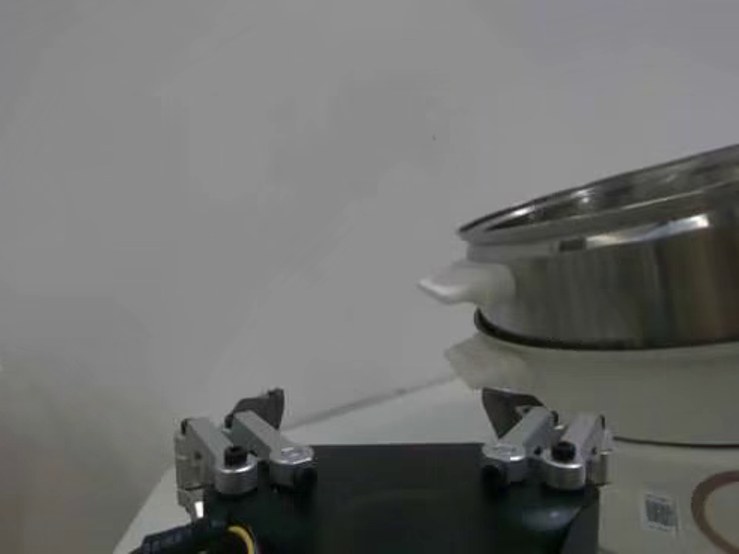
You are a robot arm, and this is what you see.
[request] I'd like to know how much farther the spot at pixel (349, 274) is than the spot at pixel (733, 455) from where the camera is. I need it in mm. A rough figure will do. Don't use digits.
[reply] Four hundred nineteen millimetres
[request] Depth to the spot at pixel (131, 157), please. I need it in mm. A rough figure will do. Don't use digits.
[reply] Six hundred twenty-one millimetres
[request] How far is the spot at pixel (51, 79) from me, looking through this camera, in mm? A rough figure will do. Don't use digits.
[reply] Six hundred two millimetres
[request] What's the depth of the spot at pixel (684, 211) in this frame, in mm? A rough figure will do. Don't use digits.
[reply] Two hundred thirty-six millimetres
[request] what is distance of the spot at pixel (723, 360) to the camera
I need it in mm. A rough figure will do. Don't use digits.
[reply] Two hundred forty-one millimetres
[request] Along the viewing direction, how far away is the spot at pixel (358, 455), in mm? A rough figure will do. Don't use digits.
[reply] One hundred seventy millimetres
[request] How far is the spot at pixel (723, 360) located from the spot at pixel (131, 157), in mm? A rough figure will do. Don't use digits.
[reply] Six hundred thirty-six millimetres
